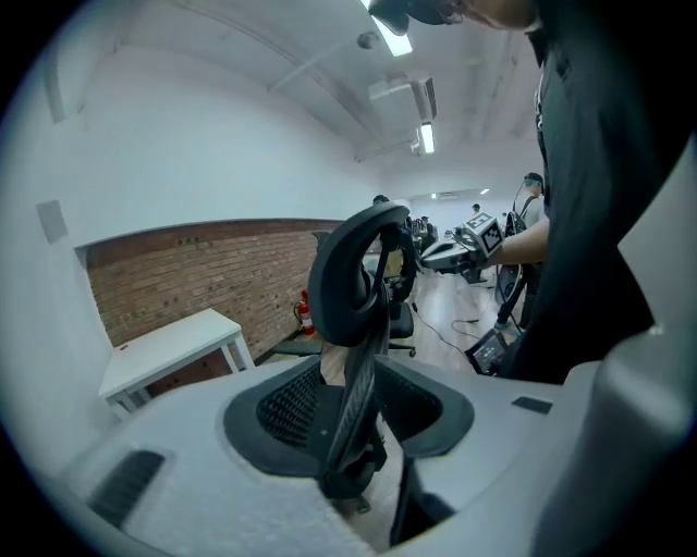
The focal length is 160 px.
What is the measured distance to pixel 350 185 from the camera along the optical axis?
2.92m

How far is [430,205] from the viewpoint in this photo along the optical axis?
4163mm

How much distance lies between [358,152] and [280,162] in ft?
7.32

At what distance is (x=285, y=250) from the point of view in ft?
6.04

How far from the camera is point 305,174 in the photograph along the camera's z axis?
1.90 metres

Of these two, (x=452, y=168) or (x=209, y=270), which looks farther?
(x=452, y=168)

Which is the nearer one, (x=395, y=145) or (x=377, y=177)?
(x=395, y=145)

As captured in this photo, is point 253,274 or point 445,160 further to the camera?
point 445,160

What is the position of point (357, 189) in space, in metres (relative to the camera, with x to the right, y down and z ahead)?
(0.157, -1.817, 3.210)

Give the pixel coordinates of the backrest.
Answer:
(354, 317)

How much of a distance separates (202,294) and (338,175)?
2592mm

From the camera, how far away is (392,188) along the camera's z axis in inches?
160.79

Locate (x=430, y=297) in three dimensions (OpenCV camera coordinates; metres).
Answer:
(1.296, 0.348, 2.476)

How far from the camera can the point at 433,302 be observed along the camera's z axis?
7.485ft

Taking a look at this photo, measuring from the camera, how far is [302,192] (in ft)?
6.19

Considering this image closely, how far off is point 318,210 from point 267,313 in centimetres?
151.6

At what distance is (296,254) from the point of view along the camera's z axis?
1995mm

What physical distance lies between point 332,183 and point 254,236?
1616 mm
